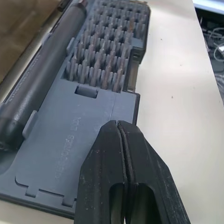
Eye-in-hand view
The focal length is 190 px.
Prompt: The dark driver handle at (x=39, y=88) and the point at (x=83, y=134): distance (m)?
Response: about 0.040 m

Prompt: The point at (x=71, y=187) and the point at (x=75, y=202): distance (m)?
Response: about 0.007 m

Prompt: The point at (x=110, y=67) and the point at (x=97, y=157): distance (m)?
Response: about 0.083 m

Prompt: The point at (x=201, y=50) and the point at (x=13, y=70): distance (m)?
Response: about 0.173 m

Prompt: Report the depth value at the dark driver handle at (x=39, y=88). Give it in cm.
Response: about 11.0 cm

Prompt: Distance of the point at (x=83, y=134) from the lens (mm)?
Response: about 103 mm

